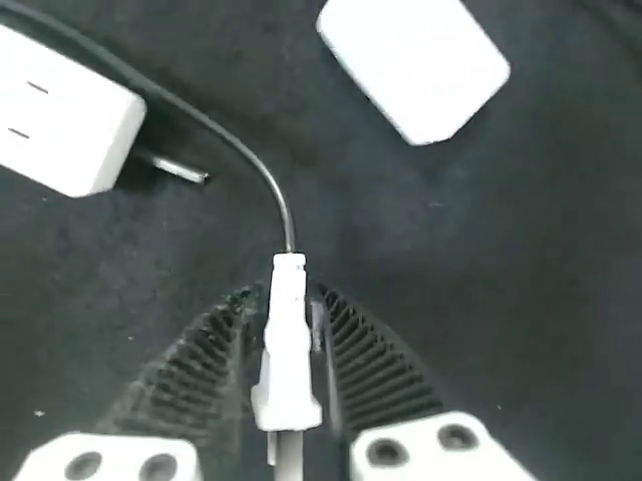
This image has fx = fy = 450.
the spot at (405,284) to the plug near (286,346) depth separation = 4.1 cm
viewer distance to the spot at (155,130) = 13.9 cm
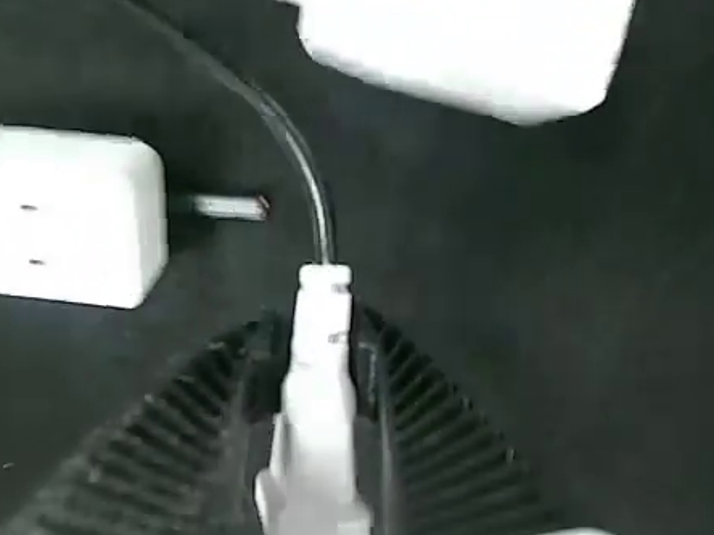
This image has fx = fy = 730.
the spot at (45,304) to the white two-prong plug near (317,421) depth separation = 5.9 cm
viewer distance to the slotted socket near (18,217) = 14.2 cm
